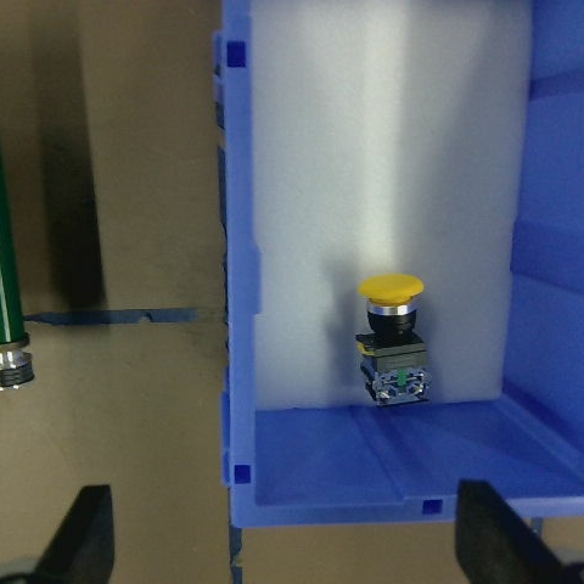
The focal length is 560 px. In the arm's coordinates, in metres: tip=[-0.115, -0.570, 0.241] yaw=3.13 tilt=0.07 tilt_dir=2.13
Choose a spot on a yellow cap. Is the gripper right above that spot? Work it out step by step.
Yellow cap: pixel (389, 288)
Spot straight below the gripper: (257, 382)
Offset right in the picture ≈ 0.086 m
Offset up in the picture ≈ 0.031 m
Picture right, in the arm's axes = (cos(yaw), sin(yaw)) = (cos(3.13), sin(3.13)) = (-1.000, 0.012)
Picture up, in the arm's axes = (-sin(yaw), cos(yaw)) = (-0.012, -1.000)
Move = offset right * picture right + offset up * picture up = 0.086 * (-1.000, 0.012) + 0.031 * (-0.012, -1.000) = (-0.086, -0.030) m
Target = tip + move = (-0.115, -0.570) + (-0.086, -0.030) = (-0.201, -0.600) m
Length of the move = sqrt((-0.086)^2 + (-0.030)^2) = 0.091 m
Lined up (within 0.02 m)? 0.091 >= 0.02, so no
